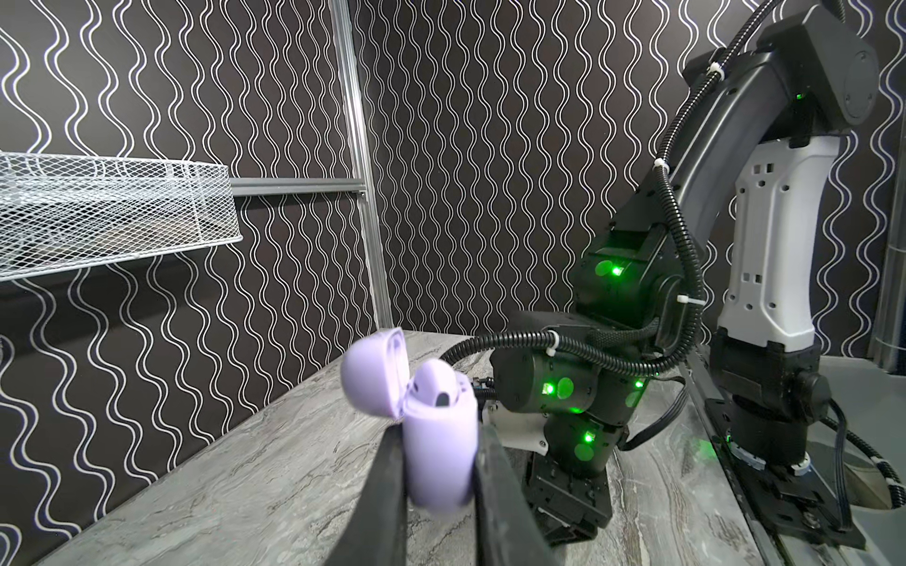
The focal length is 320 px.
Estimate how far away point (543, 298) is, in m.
0.759
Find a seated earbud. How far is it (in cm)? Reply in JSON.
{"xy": [437, 385], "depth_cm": 8.6}
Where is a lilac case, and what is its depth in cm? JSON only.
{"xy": [442, 456], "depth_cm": 7.8}
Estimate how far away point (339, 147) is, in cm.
85.4
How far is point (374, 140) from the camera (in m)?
0.888
